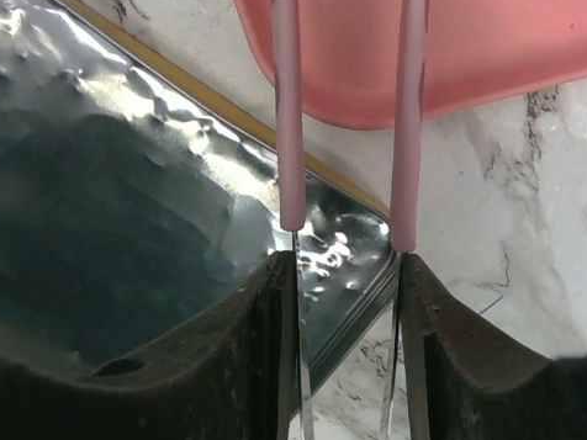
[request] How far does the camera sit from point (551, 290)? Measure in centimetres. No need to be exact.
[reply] roughly 18 cm
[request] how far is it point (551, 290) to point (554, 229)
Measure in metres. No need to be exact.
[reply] roughly 0.02 m
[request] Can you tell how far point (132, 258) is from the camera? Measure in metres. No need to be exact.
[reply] roughly 0.20 m
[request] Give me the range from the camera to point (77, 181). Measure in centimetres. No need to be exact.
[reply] roughly 19 cm
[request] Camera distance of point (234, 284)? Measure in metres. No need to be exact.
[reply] roughly 0.20 m
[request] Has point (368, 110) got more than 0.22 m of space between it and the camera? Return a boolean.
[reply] false
